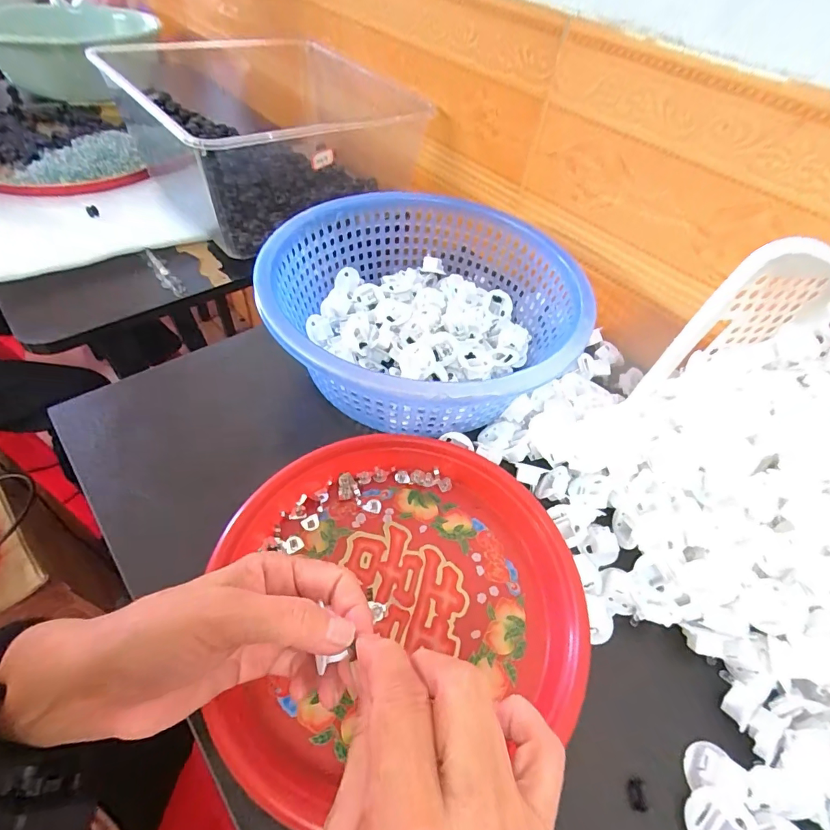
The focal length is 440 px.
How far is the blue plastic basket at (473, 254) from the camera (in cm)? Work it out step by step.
Edge pixels: (258, 313), (596, 313)
True size ≈ 30.7 cm
Apparent size = 596 − 258 = 338 px
Distance = focal length × true size ÷ apparent size = 440 × 30.7 ÷ 338 = 40.0 cm
